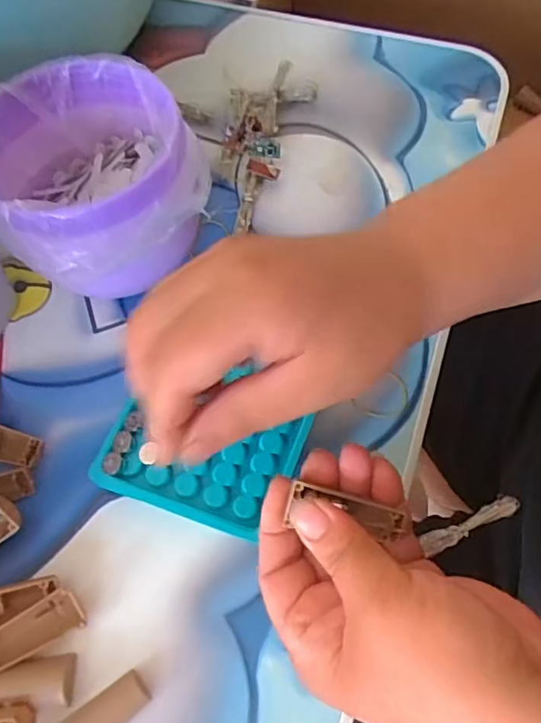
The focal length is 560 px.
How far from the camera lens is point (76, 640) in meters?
0.26

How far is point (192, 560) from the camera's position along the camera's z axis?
10.68 inches

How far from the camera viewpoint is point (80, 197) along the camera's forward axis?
33.7cm

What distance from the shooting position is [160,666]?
0.826 feet

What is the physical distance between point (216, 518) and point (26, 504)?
0.10m

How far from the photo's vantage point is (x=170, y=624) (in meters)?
0.26

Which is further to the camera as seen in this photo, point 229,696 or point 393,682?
point 229,696

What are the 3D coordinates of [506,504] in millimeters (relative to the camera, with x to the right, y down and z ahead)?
(115, 70, 269)

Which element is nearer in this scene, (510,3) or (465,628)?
(465,628)

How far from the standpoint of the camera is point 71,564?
0.905 feet

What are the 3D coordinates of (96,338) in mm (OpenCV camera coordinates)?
(-101, -13, 333)

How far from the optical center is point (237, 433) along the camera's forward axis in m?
0.21

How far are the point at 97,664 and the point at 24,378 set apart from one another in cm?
15.9

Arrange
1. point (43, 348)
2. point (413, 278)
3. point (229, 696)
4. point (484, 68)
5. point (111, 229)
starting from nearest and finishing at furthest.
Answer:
point (413, 278) → point (229, 696) → point (111, 229) → point (43, 348) → point (484, 68)

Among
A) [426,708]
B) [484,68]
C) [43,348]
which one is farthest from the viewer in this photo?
[484,68]

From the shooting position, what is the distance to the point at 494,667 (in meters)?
0.17

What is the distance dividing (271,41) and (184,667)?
16.93 inches

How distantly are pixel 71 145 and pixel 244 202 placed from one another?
0.10 metres

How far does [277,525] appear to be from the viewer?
0.24 metres

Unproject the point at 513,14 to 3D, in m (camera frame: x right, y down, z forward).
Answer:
(0.282, -0.400, 0.658)

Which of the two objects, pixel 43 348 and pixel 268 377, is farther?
pixel 43 348

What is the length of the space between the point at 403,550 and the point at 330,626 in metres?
0.05

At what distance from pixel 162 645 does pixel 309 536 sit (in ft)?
0.32
